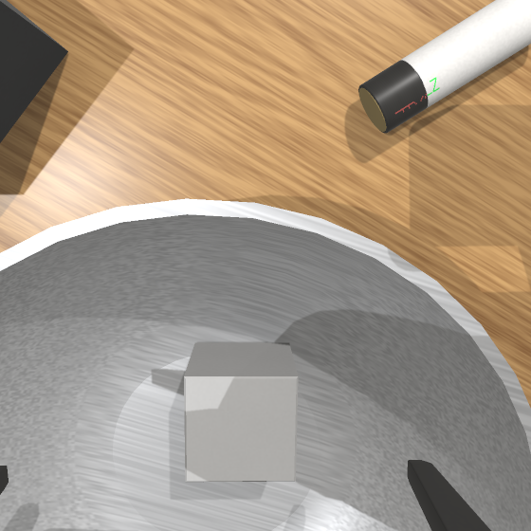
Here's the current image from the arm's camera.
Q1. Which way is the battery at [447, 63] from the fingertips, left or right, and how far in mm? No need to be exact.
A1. Around 56 mm right.

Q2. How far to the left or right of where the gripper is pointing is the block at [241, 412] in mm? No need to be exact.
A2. Just about 5 mm right.

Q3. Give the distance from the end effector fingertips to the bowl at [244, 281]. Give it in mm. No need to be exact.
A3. The gap is 51 mm.

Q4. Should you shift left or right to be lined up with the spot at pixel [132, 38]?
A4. For the spot at pixel [132, 38], it's left.

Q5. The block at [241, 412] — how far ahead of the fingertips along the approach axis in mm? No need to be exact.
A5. Still 27 mm.

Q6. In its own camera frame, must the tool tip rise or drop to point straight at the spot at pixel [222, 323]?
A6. Needs to go up.

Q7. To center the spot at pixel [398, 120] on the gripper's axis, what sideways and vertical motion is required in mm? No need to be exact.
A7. It needs 45 mm right and 67 mm up.

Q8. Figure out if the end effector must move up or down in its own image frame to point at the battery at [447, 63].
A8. Up, in the image.

